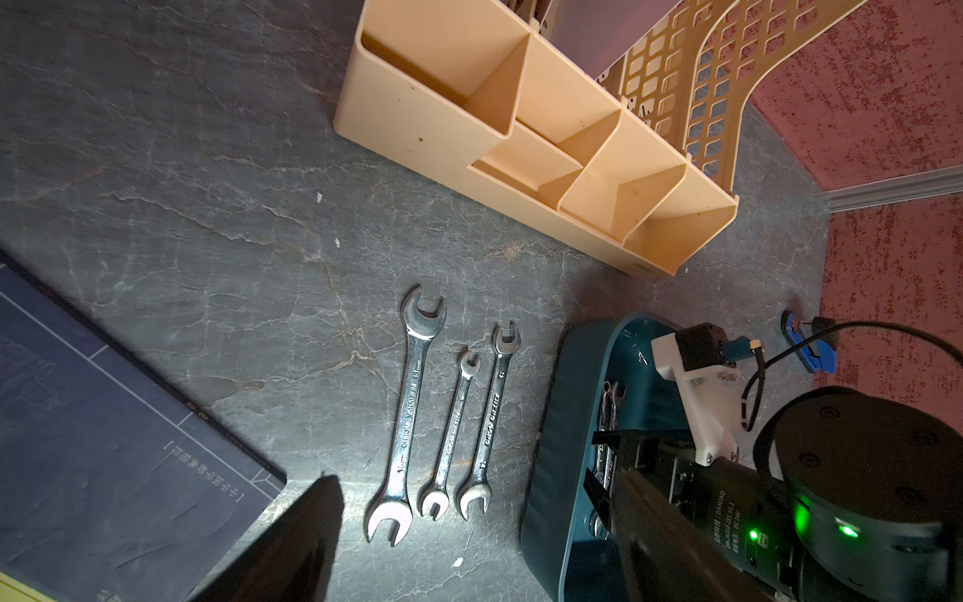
In the plane perpendicular to the gripper's axis, the tool must move to align with the large open-end wrench at (476, 490) by 0.00 m left and 0.17 m down.
Depth-wise, along the approach, the large open-end wrench at (476, 490) lies in front of the fingers by 0.12 m.
